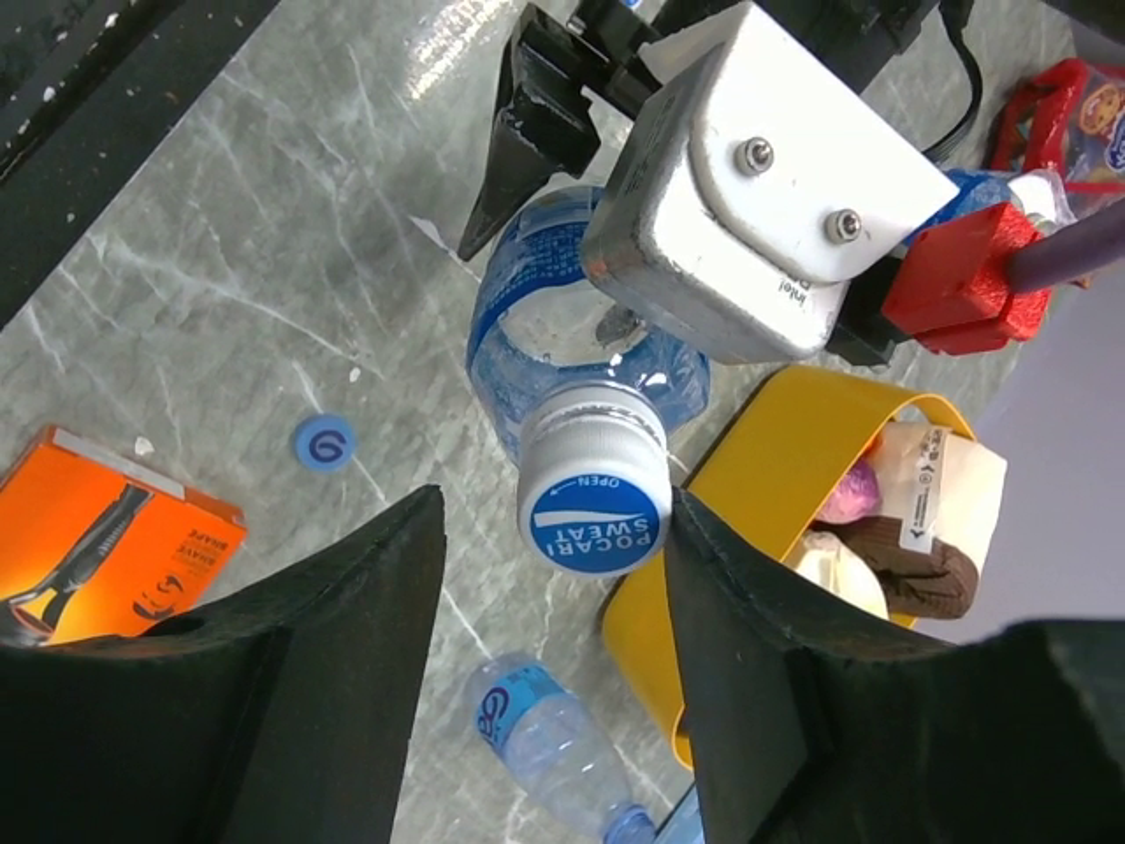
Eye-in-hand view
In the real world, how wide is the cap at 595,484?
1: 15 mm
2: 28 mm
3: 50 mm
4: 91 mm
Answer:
2
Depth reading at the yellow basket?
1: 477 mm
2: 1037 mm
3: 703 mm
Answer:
1
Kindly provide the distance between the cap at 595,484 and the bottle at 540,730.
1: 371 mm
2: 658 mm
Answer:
1
